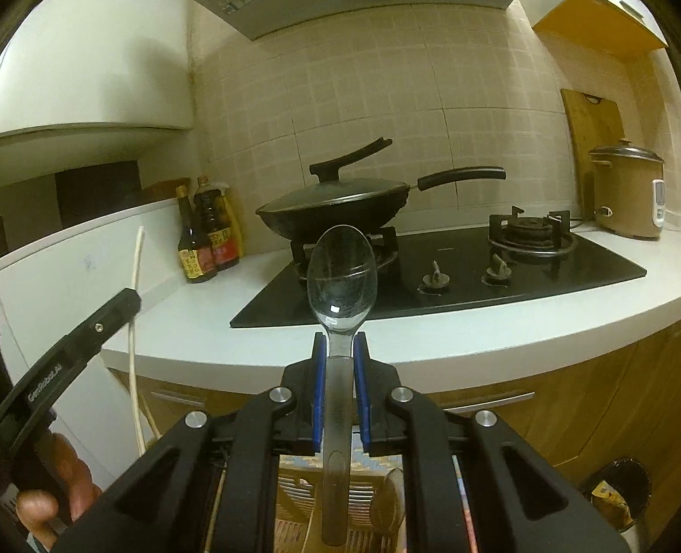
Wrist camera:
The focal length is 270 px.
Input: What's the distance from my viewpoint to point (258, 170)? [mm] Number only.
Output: 800
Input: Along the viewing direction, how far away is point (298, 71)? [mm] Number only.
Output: 662
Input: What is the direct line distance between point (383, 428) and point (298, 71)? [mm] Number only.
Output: 912
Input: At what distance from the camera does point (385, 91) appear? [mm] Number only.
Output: 654
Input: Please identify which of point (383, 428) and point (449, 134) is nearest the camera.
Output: point (383, 428)
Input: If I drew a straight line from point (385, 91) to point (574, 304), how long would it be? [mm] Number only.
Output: 718
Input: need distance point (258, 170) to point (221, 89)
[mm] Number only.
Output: 351
